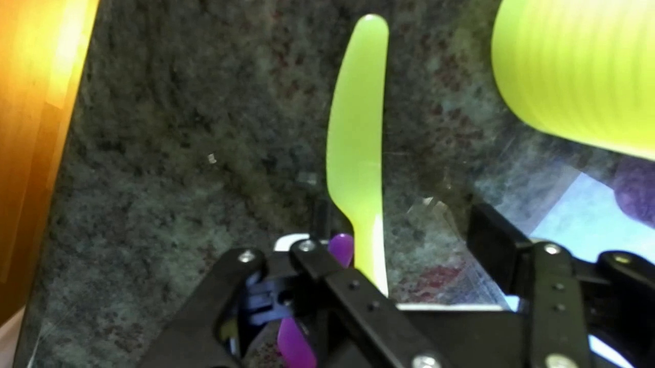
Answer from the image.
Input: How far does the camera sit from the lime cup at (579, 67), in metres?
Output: 0.099 metres
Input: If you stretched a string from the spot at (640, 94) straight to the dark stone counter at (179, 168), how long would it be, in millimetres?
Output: 152 millimetres
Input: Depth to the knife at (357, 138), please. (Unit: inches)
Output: 5.9 inches
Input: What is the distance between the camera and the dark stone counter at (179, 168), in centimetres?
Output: 15.8 centimetres
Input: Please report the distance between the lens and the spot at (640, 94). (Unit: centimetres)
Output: 8.5 centimetres
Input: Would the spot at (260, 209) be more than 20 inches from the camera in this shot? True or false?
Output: False
